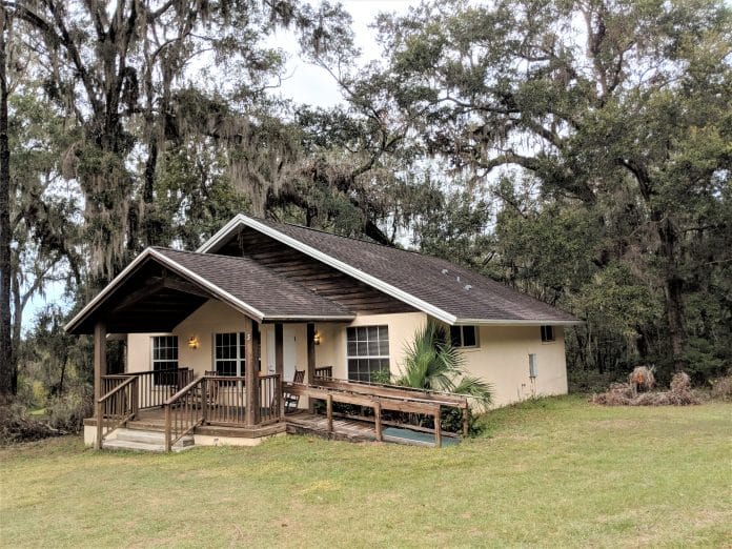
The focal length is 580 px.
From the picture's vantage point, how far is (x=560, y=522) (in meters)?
5.17

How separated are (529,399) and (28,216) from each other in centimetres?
1833

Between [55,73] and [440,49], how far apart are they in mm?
12622

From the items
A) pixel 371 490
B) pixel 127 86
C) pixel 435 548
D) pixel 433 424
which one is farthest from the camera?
pixel 127 86

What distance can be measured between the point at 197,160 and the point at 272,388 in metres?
10.7

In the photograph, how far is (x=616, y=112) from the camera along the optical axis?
1641cm

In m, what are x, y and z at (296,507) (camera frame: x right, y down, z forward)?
(-0.76, 2.53, 6.27)

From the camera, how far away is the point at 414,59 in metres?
20.9

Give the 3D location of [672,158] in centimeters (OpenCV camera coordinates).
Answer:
(884, -335, 1667)

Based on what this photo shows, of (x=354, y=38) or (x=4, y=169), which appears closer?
(x=4, y=169)

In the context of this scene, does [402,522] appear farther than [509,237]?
No

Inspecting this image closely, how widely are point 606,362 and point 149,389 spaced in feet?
74.4

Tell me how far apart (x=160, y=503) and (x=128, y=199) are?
41.1 ft

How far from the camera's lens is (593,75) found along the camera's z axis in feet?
65.4

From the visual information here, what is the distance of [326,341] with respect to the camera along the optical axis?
43.1 feet

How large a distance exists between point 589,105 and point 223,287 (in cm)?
1406

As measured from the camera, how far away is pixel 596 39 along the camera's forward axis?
20000 millimetres

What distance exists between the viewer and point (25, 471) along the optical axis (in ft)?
31.8

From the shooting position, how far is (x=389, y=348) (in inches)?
478

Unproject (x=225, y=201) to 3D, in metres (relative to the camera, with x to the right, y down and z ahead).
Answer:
(-4.74, -2.47, 19.53)

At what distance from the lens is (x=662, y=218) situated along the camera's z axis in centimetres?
1792

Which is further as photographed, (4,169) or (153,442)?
(4,169)

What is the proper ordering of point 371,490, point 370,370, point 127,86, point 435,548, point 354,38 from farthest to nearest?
point 354,38 → point 127,86 → point 370,370 → point 371,490 → point 435,548
